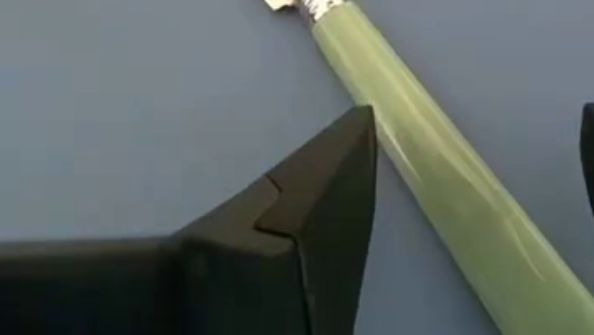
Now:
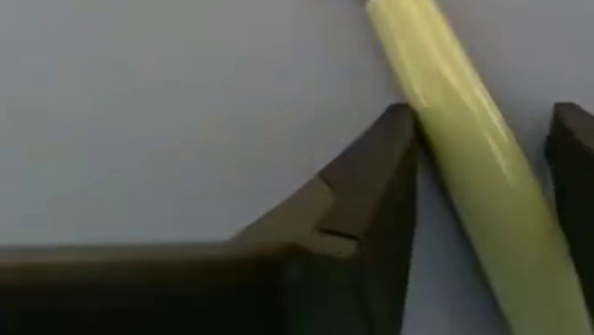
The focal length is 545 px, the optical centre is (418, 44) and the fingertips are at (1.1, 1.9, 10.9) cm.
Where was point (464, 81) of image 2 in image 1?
[405, 84]
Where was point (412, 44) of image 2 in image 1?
[354, 55]
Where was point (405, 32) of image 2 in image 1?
[346, 45]
